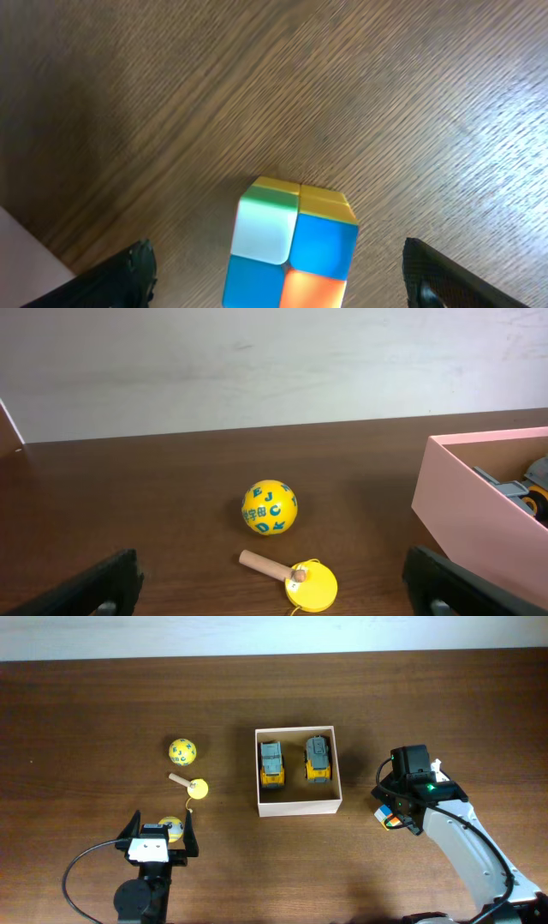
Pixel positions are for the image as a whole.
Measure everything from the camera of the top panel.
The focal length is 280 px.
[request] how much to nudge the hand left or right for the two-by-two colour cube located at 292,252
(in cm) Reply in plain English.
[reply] Measured left/right from the fingertips, the two-by-two colour cube located at 292,252 sits 0.9 cm right.
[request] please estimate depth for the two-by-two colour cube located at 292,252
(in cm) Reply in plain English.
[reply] The distance between the camera and the two-by-two colour cube located at 292,252 comes out to 11.2 cm.
